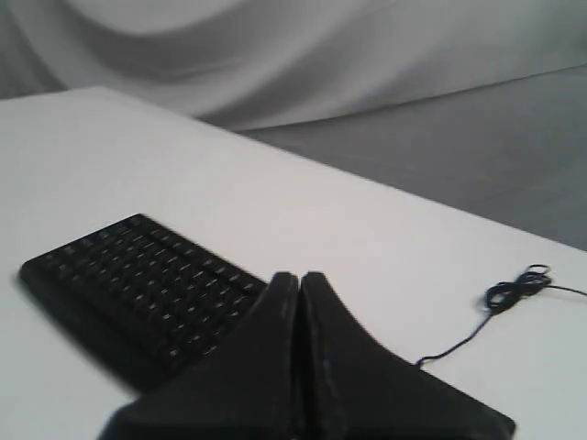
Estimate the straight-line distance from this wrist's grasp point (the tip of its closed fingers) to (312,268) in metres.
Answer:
0.391

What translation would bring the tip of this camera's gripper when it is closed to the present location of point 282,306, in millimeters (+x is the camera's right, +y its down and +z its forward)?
(-4, -12, -26)

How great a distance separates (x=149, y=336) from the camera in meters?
0.368

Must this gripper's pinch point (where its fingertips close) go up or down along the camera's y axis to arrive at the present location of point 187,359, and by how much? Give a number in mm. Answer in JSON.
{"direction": "down", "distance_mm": 88}

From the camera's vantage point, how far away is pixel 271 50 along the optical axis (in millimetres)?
1207

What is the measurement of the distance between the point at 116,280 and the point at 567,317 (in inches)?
17.93

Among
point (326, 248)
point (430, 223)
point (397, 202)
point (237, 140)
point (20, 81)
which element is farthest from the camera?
point (20, 81)

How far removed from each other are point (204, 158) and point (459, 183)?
0.647 meters

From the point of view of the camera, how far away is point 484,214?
1091mm

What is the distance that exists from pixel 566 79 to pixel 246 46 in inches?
30.36

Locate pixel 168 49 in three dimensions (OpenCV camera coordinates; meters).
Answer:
(-0.376, -0.461, 1.374)

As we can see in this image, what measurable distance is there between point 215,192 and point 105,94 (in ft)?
1.749

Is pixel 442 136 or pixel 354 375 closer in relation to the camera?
pixel 354 375

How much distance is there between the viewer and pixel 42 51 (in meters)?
1.555

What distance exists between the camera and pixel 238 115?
1.341 metres

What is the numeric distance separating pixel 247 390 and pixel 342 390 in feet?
0.042

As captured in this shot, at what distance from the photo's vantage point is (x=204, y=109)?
54.95 inches

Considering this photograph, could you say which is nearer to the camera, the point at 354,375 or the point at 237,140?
the point at 354,375

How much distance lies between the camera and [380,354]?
7.6 centimetres

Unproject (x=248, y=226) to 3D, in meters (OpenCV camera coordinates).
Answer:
(-0.057, 0.031, 0.574)

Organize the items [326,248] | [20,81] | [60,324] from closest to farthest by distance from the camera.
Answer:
[60,324], [326,248], [20,81]

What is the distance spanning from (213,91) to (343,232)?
2.979 ft

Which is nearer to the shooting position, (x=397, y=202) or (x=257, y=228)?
(x=257, y=228)

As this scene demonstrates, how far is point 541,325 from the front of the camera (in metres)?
0.459

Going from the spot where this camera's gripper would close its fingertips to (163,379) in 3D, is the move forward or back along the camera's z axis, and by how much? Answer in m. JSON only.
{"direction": "forward", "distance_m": 0.217}

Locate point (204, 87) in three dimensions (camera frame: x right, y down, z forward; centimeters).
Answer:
(-26.8, -34.7, 136.7)

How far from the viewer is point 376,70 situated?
1.094 m
